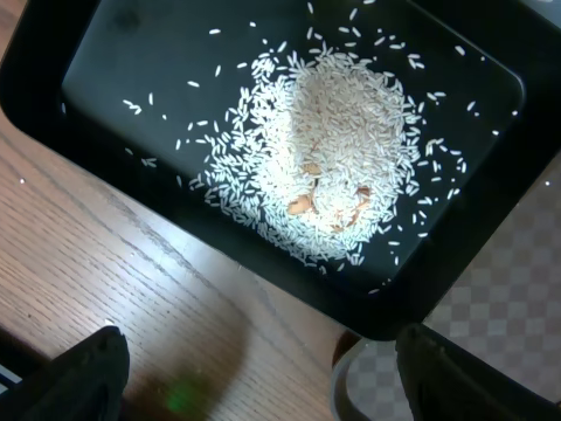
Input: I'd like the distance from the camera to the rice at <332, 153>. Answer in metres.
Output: Approx. 0.234 m.
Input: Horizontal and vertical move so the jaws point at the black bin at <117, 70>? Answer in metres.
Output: 0.087 m to the left; 0.047 m up.
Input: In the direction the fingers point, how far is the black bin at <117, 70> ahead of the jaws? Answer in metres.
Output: Approx. 0.176 m.
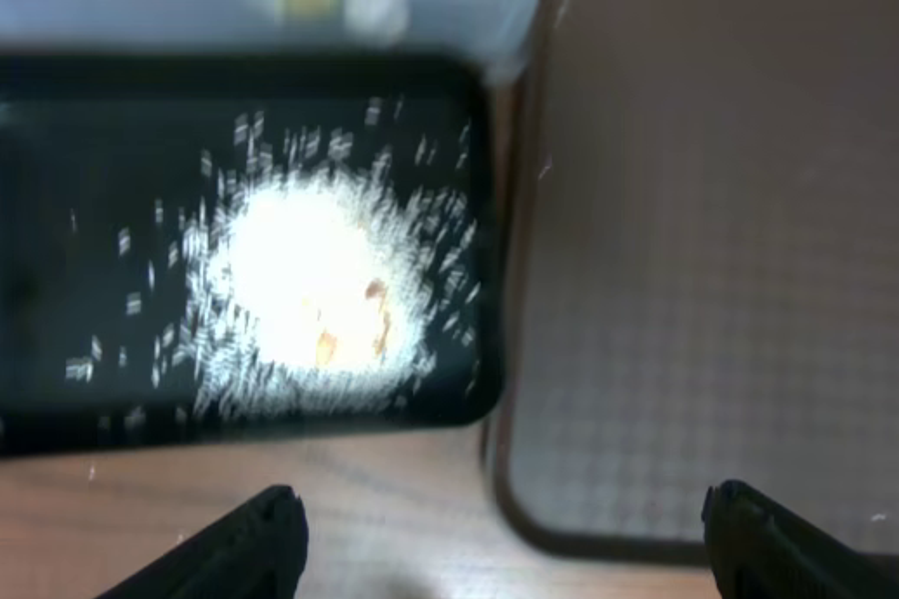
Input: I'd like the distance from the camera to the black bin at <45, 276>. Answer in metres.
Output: Approx. 0.284 m.
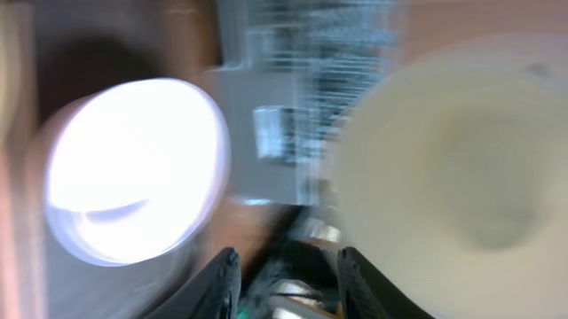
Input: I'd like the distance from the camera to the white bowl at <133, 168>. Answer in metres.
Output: Approx. 0.221 m.
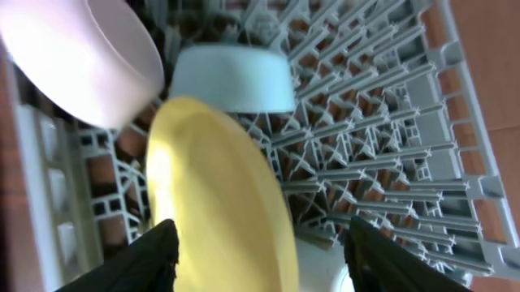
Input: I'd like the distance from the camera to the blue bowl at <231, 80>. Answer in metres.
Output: Approx. 0.199 m.
